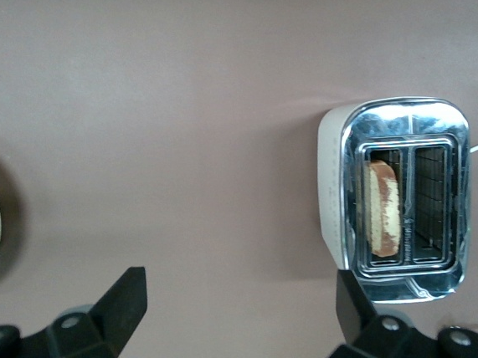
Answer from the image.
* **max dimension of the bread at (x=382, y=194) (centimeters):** 10.9
